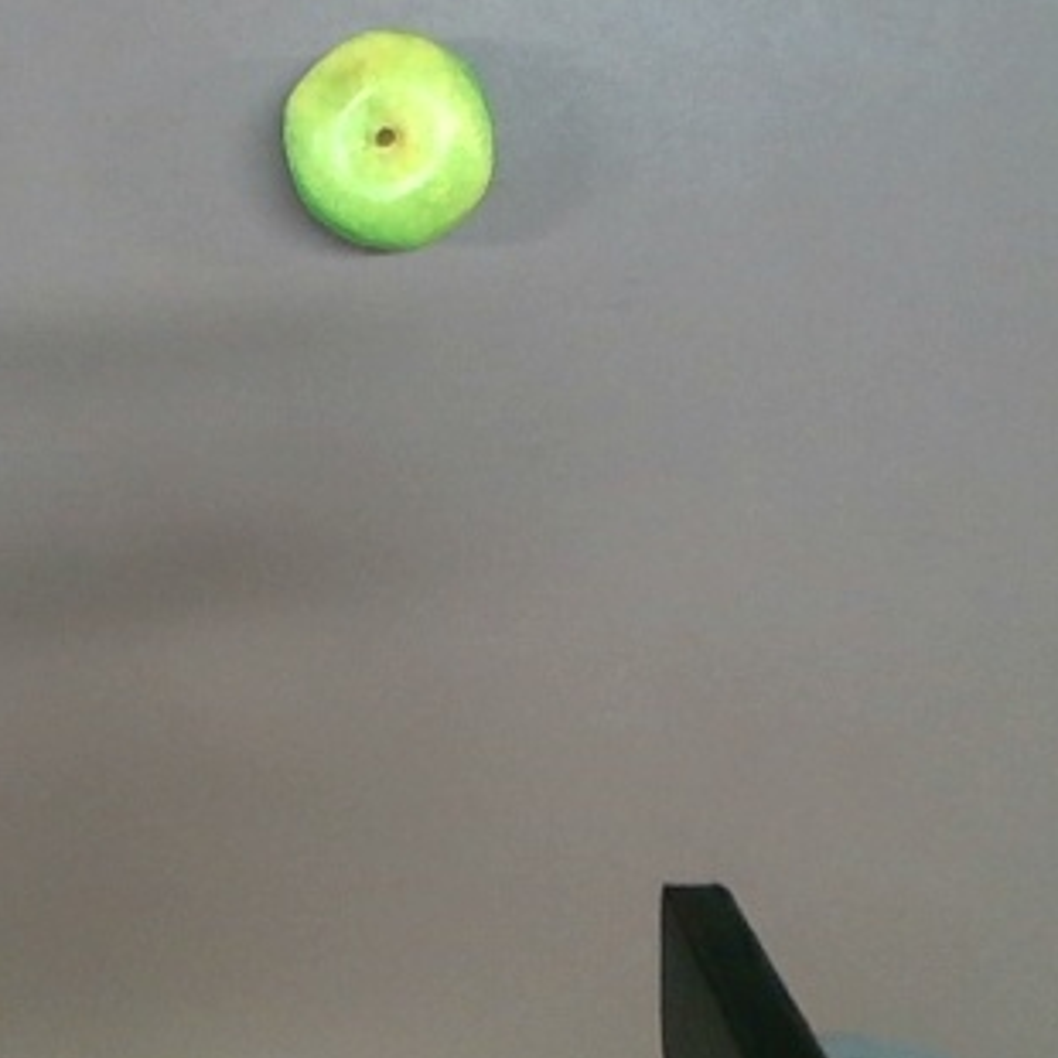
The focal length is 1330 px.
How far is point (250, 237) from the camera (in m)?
0.55
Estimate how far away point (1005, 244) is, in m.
0.54
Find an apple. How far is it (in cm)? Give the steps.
Pixel: (387, 121)
Opposite edges: (387, 32), (387, 250)
Size in pixels = 250 - 32 = 218 px
Real size ~ 7.9 cm
Distance = focal length * real size / size in pixels = 1330 * 7.9 / 218 = 48.2 cm
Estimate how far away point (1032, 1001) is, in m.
0.62
